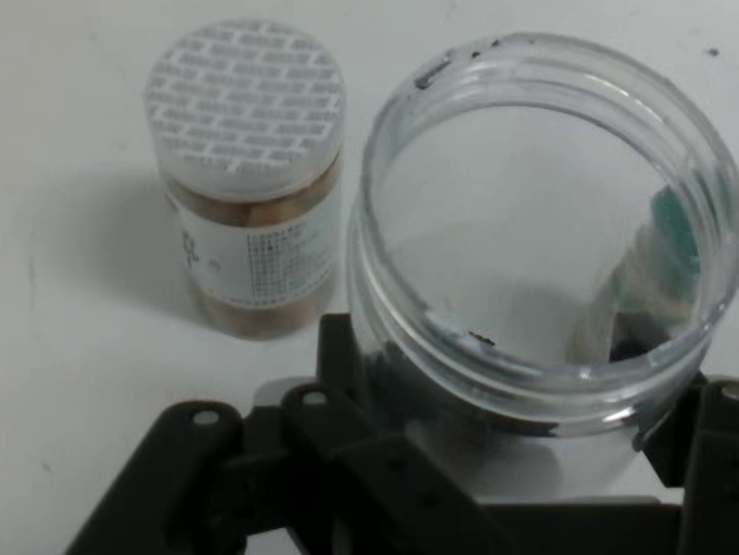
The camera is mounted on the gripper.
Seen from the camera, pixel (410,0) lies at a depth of 472 mm.
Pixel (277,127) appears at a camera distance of 281 mm.
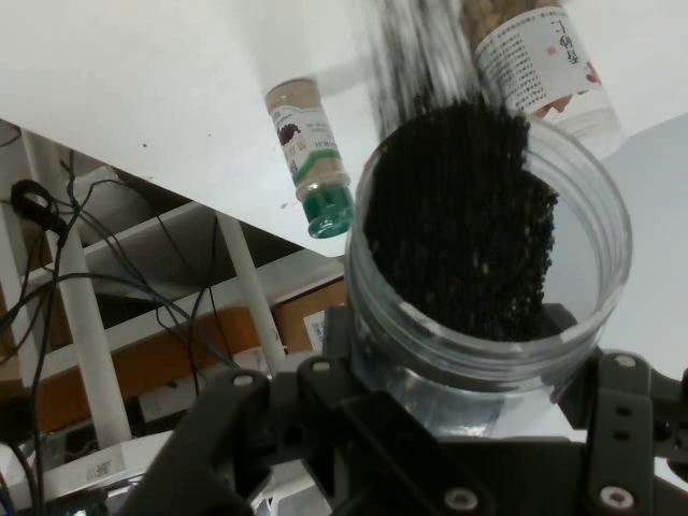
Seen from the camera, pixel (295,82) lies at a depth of 436 mm.
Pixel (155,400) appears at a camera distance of 1387 mm.
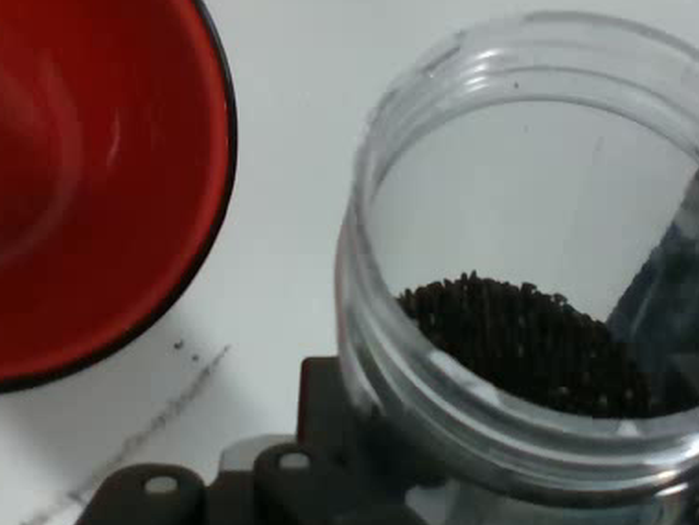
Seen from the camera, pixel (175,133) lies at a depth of 344 mm.
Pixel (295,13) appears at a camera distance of 415 mm.
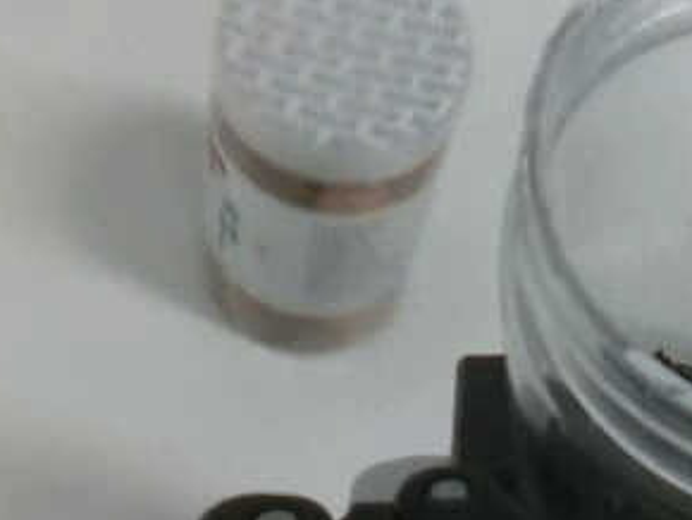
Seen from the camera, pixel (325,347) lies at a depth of 445 mm.
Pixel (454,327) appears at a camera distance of 458 mm.
